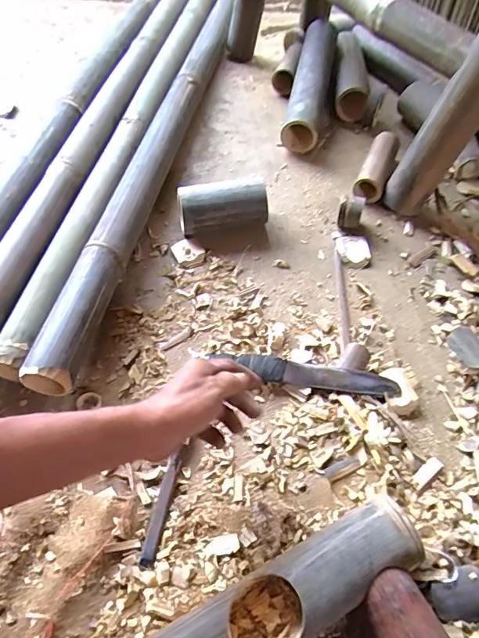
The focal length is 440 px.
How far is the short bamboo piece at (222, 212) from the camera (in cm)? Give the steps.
Endpoints: (180, 213), (267, 201)
True size ~ 14.9 cm
Apparent size = sqrt((267 - 180)**2 + (213 - 201)**2) = 88 px
Depth = focal length * true size / apparent size = 440 * 14.9 / 88 = 74.5 cm
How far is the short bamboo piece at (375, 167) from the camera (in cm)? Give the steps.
Endpoints: (393, 132), (363, 198)
True size ~ 13.5 cm
Apparent size = sqrt((393 - 363)**2 + (198 - 132)**2) = 72 px
Depth = focal length * true size / apparent size = 440 * 13.5 / 72 = 82.5 cm
